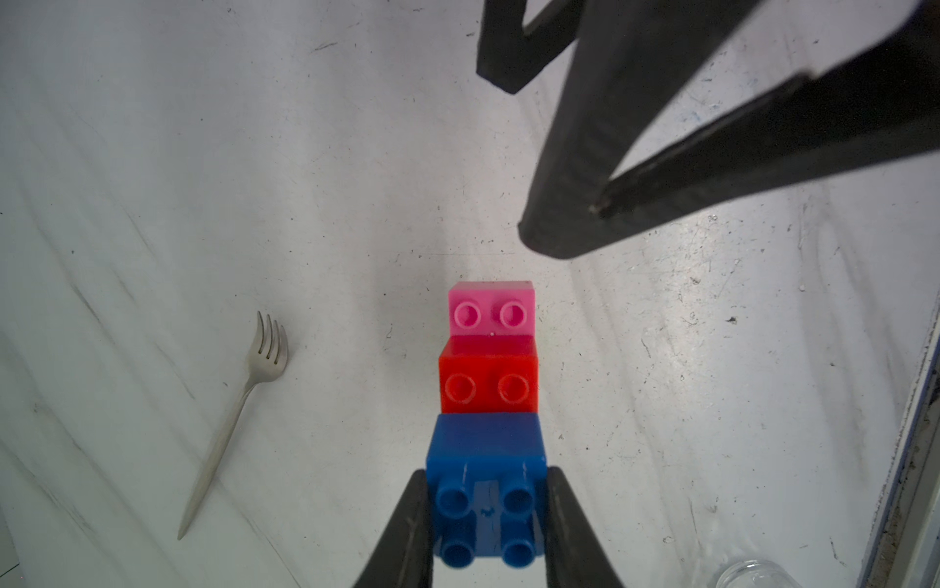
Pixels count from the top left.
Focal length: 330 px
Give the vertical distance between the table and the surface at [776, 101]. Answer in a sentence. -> Measured up from the table, the surface at [776, 101] is at 14.5 cm.
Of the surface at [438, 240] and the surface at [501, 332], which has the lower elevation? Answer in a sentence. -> Of the surface at [438, 240] and the surface at [501, 332], the surface at [438, 240] is lower.
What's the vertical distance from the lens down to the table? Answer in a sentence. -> The camera is 20.2 cm above the table.
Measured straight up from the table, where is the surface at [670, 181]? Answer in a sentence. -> Relative to the table, the height of the surface at [670, 181] is 14.1 cm.
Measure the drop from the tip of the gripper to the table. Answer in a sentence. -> To bring its tips level with the table, the hand must descend 12.0 cm.
